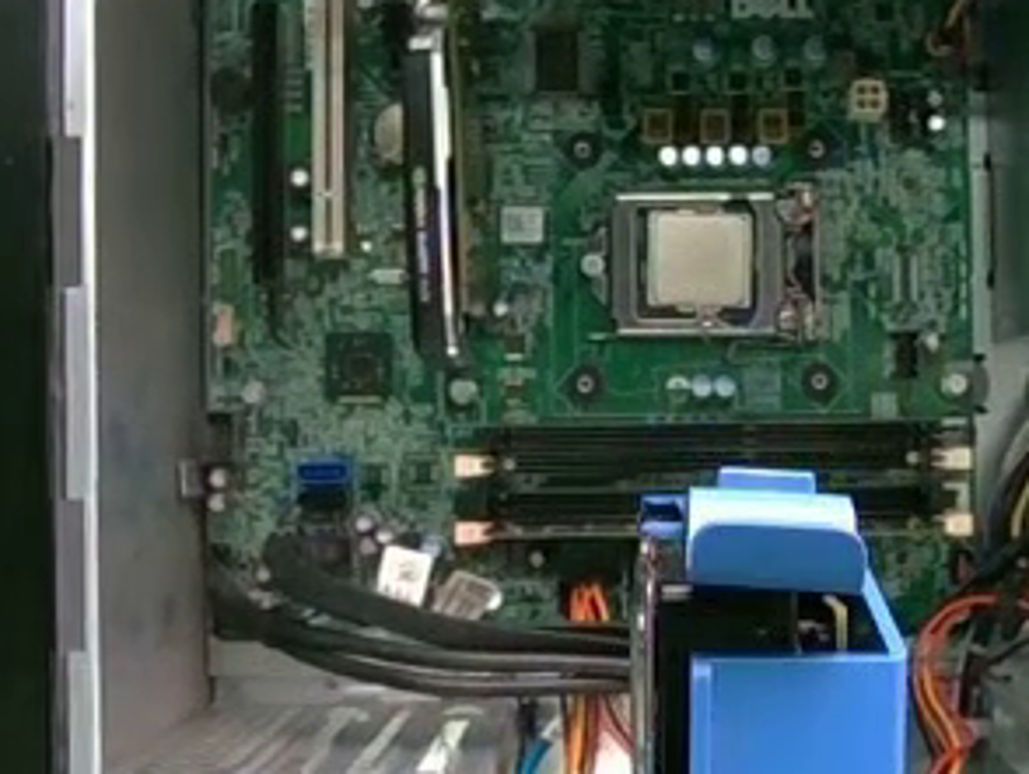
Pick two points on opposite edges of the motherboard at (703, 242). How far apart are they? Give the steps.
Actual size ≈ 24.2 cm
Edges: (212, 247), (972, 240)
Size in pixels = √((972 - 212)² + (247 - 240)²) = 760 px
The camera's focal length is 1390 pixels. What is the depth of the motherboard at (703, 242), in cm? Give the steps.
Depth = focal length · actual size / size in pixels = 1390 · 24.2 / 760 = 44.3 cm
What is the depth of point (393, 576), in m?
0.370
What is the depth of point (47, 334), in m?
0.284
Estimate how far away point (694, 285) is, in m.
0.435
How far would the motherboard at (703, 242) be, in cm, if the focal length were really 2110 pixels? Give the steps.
Depth = focal length · actual size / size in pixels = 2110 · 24.2 / 760 = 67.2 cm
